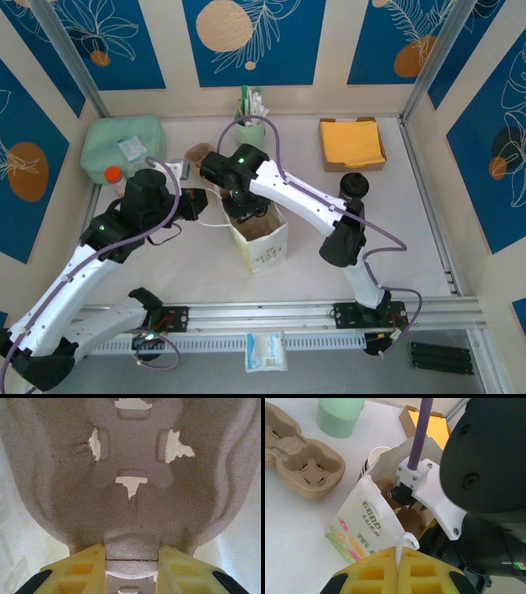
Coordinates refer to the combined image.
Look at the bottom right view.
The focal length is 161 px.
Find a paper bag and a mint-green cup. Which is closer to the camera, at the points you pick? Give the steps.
Paper bag: pixel (360, 521), depth ≈ 17.7 cm
Mint-green cup: pixel (340, 416), depth ≈ 38.9 cm
Comparison: 17.7 < 38.9
Answer: paper bag
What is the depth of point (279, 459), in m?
0.281
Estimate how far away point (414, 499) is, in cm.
14.4
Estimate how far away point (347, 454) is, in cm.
44.6
